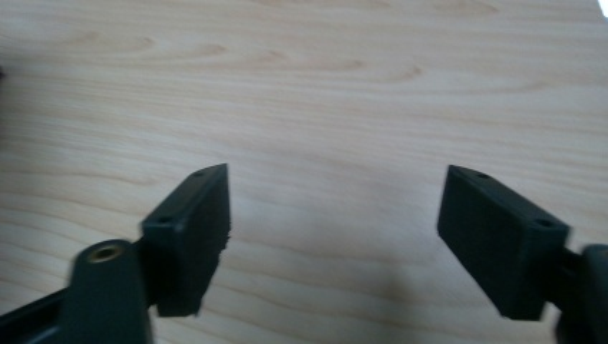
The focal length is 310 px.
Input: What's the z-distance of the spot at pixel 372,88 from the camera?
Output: 17.0 centimeters
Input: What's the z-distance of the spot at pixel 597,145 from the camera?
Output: 14.6 centimeters
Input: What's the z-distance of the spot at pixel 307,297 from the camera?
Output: 12.0 centimeters
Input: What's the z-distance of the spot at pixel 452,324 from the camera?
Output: 11.4 centimeters
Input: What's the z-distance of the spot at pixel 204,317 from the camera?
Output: 11.9 centimeters
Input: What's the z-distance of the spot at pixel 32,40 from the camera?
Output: 20.6 centimeters
